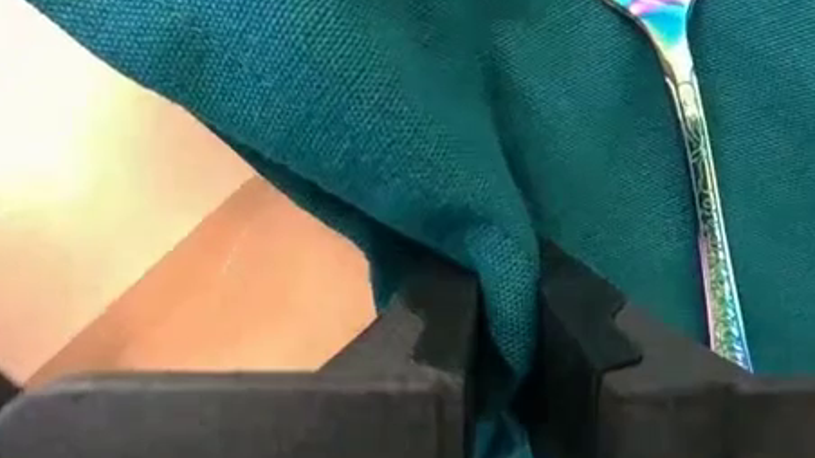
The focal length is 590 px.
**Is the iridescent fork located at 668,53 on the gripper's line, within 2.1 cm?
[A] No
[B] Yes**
[A]

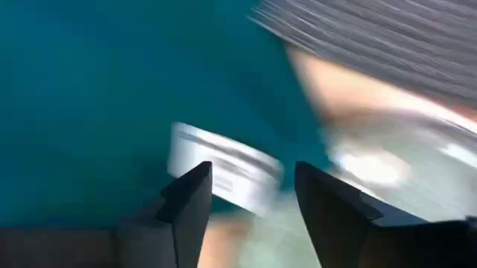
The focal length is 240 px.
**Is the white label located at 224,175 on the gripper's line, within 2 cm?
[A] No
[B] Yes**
[A]

